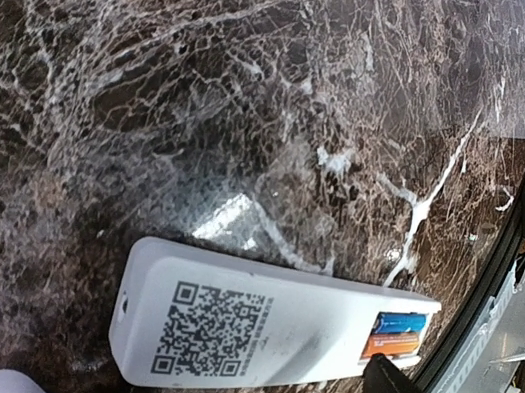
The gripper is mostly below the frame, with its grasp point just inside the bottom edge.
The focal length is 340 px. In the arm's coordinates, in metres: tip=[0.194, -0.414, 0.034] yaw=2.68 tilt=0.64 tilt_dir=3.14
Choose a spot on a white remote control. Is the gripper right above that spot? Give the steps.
White remote control: pixel (205, 319)
Going straight down, the gripper lands at: (263, 374)
Error right in the image ~ -0.017 m
Error up in the image ~ 0.026 m
Image right, in the arm's axes = (cos(yaw), sin(yaw)) = (cos(2.68), sin(2.68)) = (-0.895, 0.445)
Image up, in the arm's axes = (-sin(yaw), cos(yaw)) = (-0.445, -0.895)
Move = error right * image right + error up * image up = -0.017 * (-0.895, 0.445) + 0.026 * (-0.445, -0.895) = (0.004, -0.031) m
Target = tip + move = (0.194, -0.414) + (0.004, -0.031) = (0.198, -0.445) m
Length of the move = sqrt(0.004**2 + (-0.031)**2) = 0.031 m
Lined up (within 0.02 m)? 0.031 >= 0.02, so no
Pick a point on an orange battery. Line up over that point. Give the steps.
Orange battery: pixel (389, 344)
Going straight down, the gripper lands at: (263, 374)
Error right in the image ~ 0.061 m
Error up in the image ~ -0.014 m (measured in the arm's xy plane; from this camera angle, the point appears above the landing spot)
Image right, in the arm's axes = (cos(yaw), sin(yaw)) = (cos(2.68), sin(2.68)) = (-0.895, 0.445)
Image up, in the arm's axes = (-sin(yaw), cos(yaw)) = (-0.445, -0.895)
Move = error right * image right + error up * image up = 0.061 * (-0.895, 0.445) + (-0.014) * (-0.445, -0.895) = (-0.048, 0.040) m
Target = tip + move = (0.194, -0.414) + (-0.048, 0.040) = (0.146, -0.374) m
Length of the move = sqrt((-0.048)**2 + 0.040**2) = 0.062 m
Lined up before the move (within 0.02 m)? 0.062 >= 0.02, so no
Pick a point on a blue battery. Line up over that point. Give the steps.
Blue battery: pixel (389, 322)
Going straight down, the gripper lands at: (263, 374)
Error right in the image ~ 0.058 m
Error up in the image ~ -0.002 m
Image right, in the arm's axes = (cos(yaw), sin(yaw)) = (cos(2.68), sin(2.68)) = (-0.895, 0.445)
Image up, in the arm's axes = (-sin(yaw), cos(yaw)) = (-0.445, -0.895)
Move = error right * image right + error up * image up = 0.058 * (-0.895, 0.445) + (-0.002) * (-0.445, -0.895) = (-0.051, 0.028) m
Target = tip + move = (0.194, -0.414) + (-0.051, 0.028) = (0.143, -0.386) m
Length of the move = sqrt((-0.051)**2 + 0.028**2) = 0.058 m
Lined up before the move (within 0.02 m)? 0.058 >= 0.02, so no
